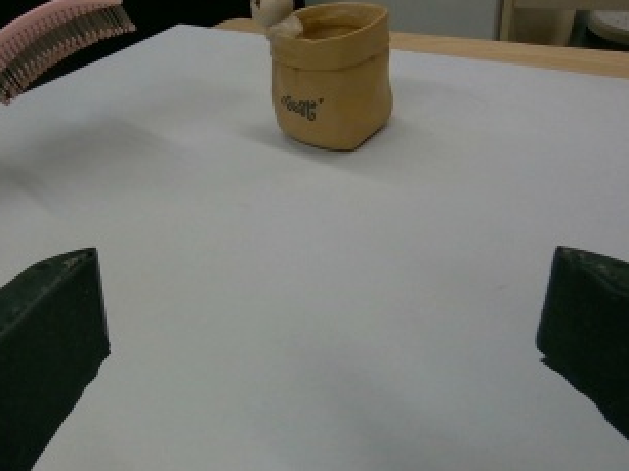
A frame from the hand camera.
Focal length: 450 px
Input: what is distance of pixel column 476, row 82 to the camera
Write numbers in words.
Output: thirty-six centimetres
Input: Can you estimate how far the hairbrush at pixel column 52, row 35 is from pixel column 121, row 295? Write numbers in words.
Output: twenty-one centimetres
Input: Pixel column 121, row 295 vs the hairbrush at pixel column 52, row 35: is the first one farther from the camera?
Output: no
Input: What's the depth of pixel column 298, row 234 in this frame? Write numbers in words.
Output: twenty-five centimetres
Input: whether pixel column 394, row 279 is farther from the viewer than pixel column 181, row 402
Output: yes
